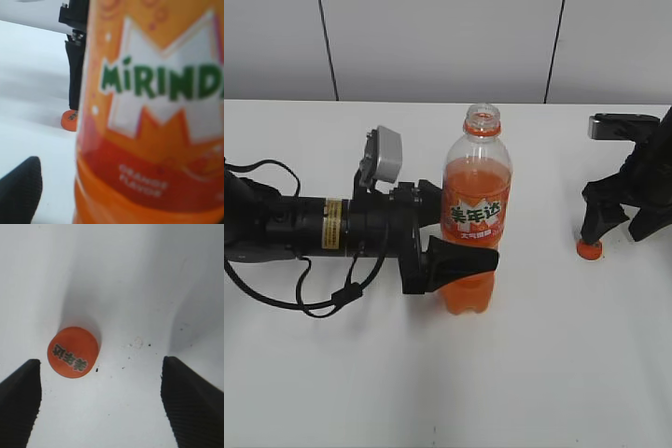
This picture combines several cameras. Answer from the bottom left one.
In the left-right direction, the cap located at (72, 351) is displaced from the claw by 1.5 cm left.
Moving straight along its axis, the tool tip reaches the level of the cap located at (72, 351) after 0.5 cm.
The gripper, to aim squarely at the cap located at (72, 351), must move in the image up.
